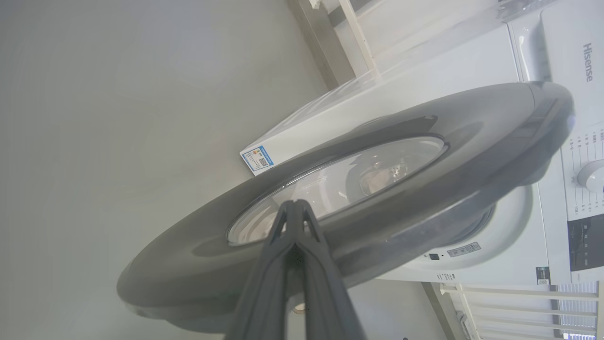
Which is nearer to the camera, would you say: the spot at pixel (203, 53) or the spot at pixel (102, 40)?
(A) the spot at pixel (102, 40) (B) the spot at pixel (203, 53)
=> (A) the spot at pixel (102, 40)
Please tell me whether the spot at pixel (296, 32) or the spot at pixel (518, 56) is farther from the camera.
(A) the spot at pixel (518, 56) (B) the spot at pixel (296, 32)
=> (B) the spot at pixel (296, 32)
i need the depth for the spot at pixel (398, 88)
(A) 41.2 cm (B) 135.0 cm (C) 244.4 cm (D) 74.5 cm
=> (A) 41.2 cm
